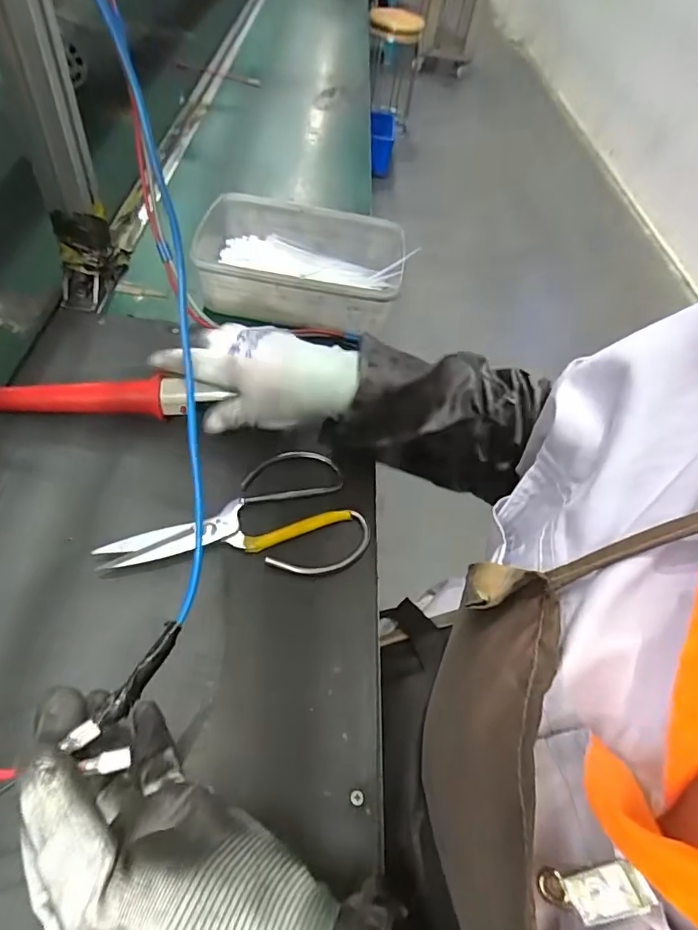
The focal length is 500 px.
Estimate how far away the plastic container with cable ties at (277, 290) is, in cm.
56.3
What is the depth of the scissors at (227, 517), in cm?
40.4
